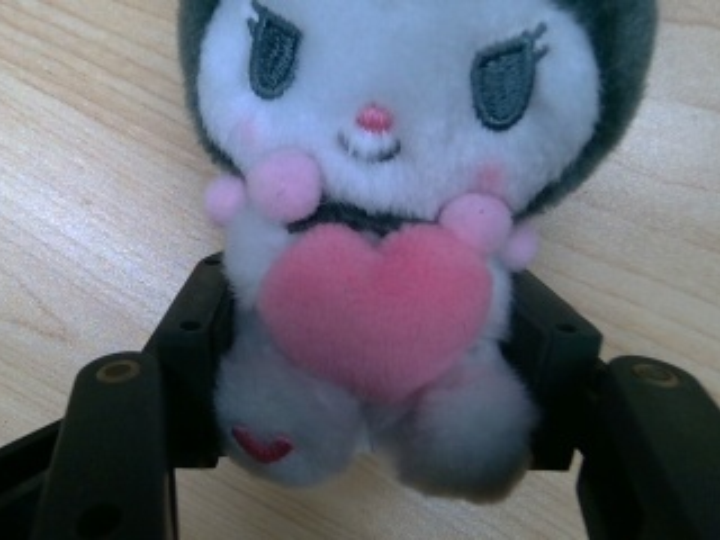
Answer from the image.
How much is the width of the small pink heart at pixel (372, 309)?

Around 3.0 centimeters, I'd say.

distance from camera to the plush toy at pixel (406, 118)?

Maybe 6.7 centimeters.

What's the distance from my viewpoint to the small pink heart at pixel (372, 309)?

About 6.9 centimeters from the camera.

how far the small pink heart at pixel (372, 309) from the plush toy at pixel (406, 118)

Estimated: 2.7 centimeters.

